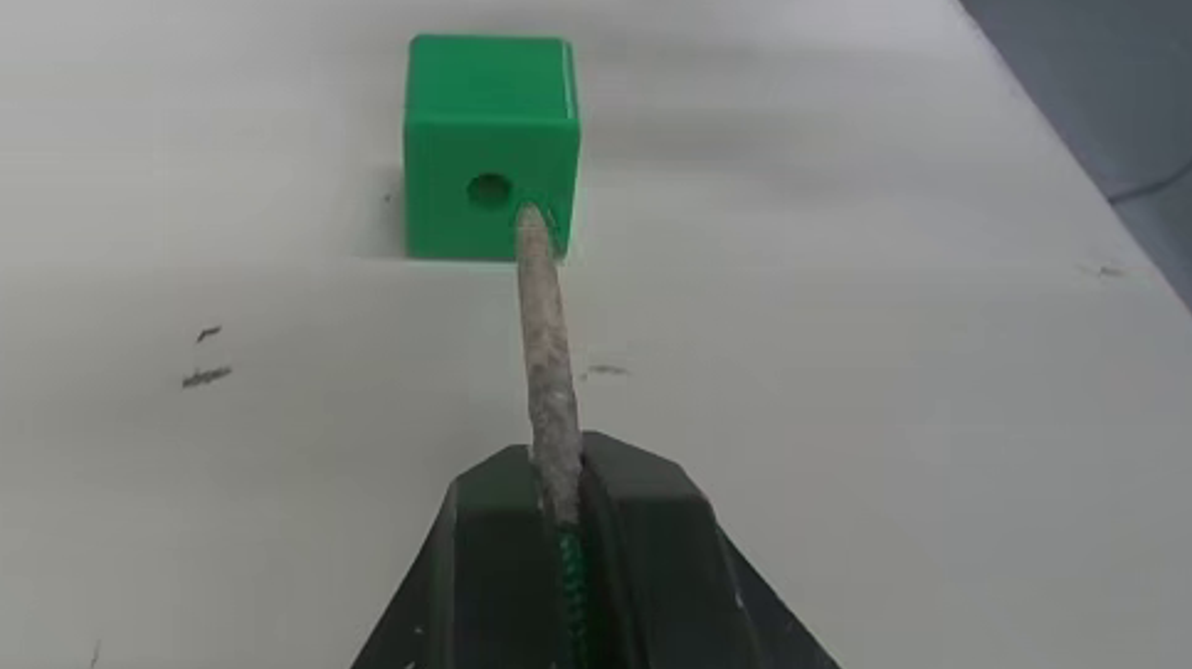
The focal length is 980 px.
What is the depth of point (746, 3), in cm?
24.8
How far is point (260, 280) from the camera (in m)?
0.166
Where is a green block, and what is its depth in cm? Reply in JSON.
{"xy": [494, 99], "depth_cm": 15.6}
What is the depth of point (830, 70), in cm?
22.5
